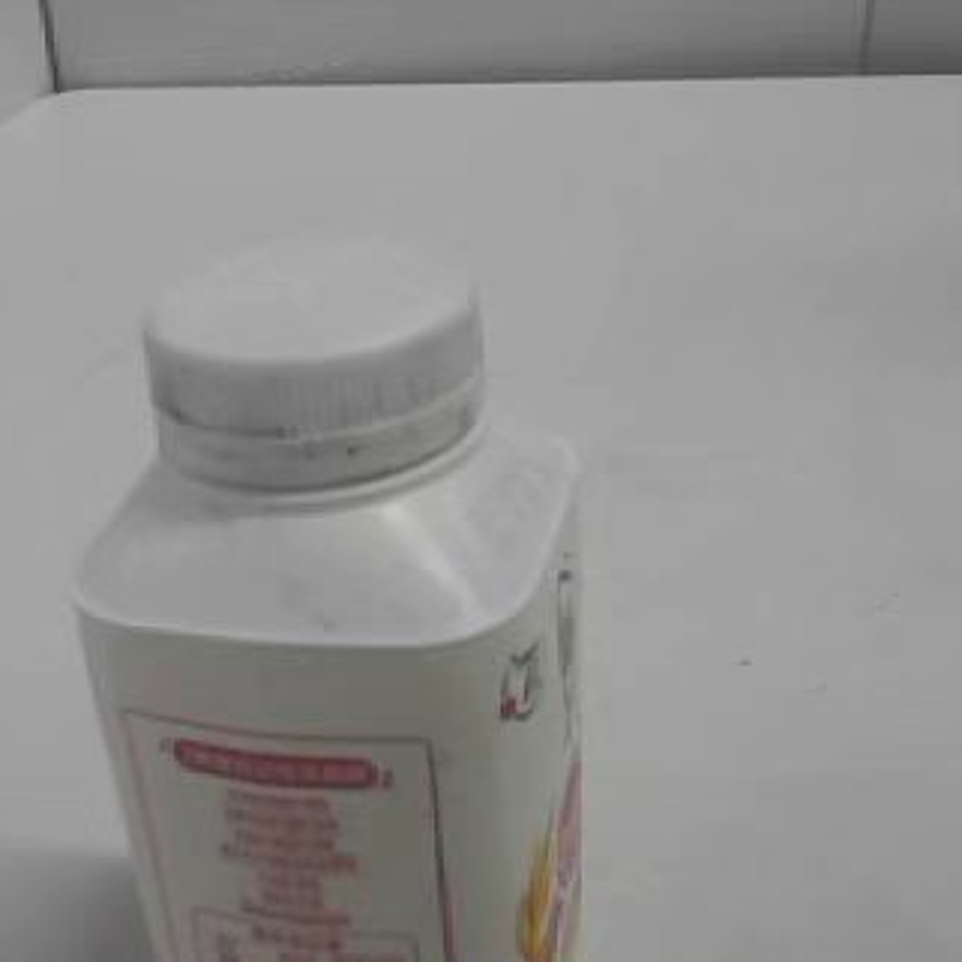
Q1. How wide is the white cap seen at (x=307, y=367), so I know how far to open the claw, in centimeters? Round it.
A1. About 4 centimeters

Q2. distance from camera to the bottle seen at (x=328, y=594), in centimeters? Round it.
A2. About 17 centimeters

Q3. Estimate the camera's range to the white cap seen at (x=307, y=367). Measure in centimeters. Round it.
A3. About 16 centimeters

